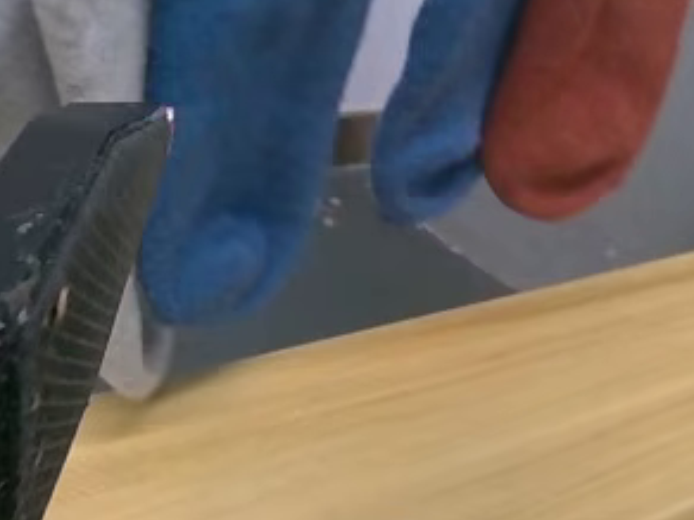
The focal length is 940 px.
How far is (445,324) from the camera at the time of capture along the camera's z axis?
15.60 inches

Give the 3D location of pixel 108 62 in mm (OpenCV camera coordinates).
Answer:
(-56, -46, 218)

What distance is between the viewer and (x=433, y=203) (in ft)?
1.245

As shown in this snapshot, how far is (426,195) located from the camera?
37.4cm

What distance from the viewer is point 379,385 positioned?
37.6 centimetres

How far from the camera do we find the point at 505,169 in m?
0.381

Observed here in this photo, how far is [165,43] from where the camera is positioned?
23.7 cm

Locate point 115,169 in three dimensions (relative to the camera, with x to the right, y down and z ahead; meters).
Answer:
(-0.020, -0.008, 0.082)

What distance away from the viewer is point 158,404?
1.207 feet

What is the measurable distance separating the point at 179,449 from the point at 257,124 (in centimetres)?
13.4

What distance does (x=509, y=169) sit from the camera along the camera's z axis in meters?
0.380

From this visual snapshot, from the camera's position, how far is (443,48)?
31.9cm

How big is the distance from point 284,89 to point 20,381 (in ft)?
0.725

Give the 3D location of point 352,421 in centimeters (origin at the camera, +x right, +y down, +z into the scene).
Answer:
(0.2, 6.0, 36.4)
